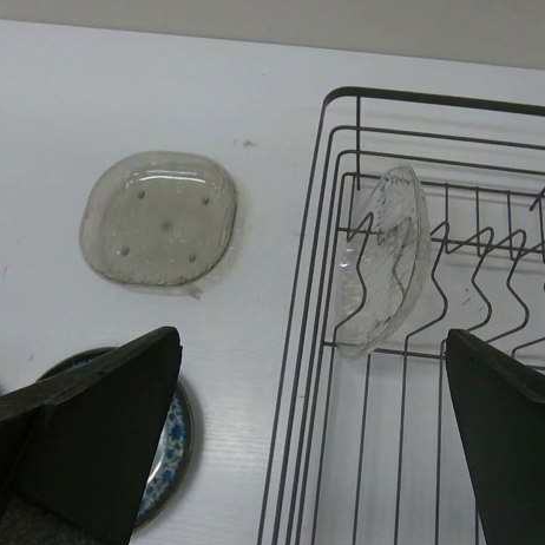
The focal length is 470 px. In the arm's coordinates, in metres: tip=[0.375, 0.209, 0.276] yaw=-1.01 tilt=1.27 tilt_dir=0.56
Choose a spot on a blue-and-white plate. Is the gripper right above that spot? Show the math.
Blue-and-white plate: at (175, 441)
Where the gripper would land: (328, 423)
Gap right in the image ≈ -0.124 m
Gap up in the image ≈ -0.015 m
Image right, in the arm's axes = (cos(yaw), sin(yaw)) = (cos(-1.01), sin(-1.01)) = (0.532, -0.847)
Image up, in the arm's axes = (-sin(yaw), cos(yaw)) = (0.847, 0.532)
Move = gap right × image right + gap up × image up = -0.124 × (0.532, -0.847) + (-0.015) × (0.847, 0.532) = (-0.079, 0.097) m
Goal = tip + move = (0.375, 0.209) + (-0.079, 0.097) = (0.296, 0.306) m
Distance to move = √((-0.079)² + 0.097²) = 0.125 m
Lined up (within 0.02 m)? 0.125 ≥ 0.02, so no
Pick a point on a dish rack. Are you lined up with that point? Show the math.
Dish rack: at (534, 188)
Where the gripper would land: (328, 423)
Gap right in the image ≈ 0.212 m
Gap up in the image ≈ 0.231 m
Image right, in the arm's axes = (cos(yaw), sin(yaw)) = (cos(-1.01), sin(-1.01)) = (0.532, -0.847)
Image up, in the arm's axes = (-sin(yaw), cos(yaw)) = (0.847, 0.532)
Move = gap right × image right + gap up × image up = 0.212 × (0.532, -0.847) + 0.231 × (0.847, 0.532) = (0.308, -0.057) m
Goal = tip + move = (0.375, 0.209) + (0.308, -0.057) = (0.683, 0.152) m
Distance to move = √(0.308² + (-0.057)²) = 0.313 m
Lined up (within 0.02 m)? 0.313 ≥ 0.02, so no
